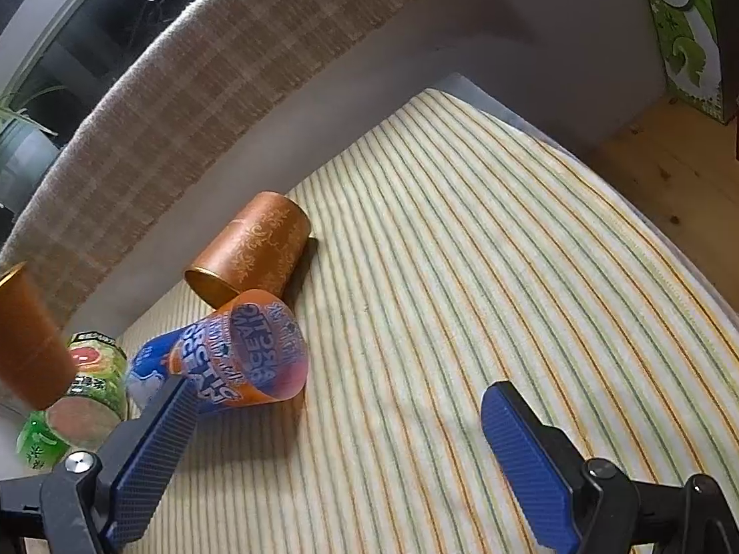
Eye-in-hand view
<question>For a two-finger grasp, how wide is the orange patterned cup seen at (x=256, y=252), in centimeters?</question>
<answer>Somewhere near 5.9 cm.</answer>
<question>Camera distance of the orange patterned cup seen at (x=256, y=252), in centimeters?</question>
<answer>It's 27.2 cm away.</answer>
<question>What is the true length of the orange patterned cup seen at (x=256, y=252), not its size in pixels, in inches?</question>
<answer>3.9 in end to end.</answer>
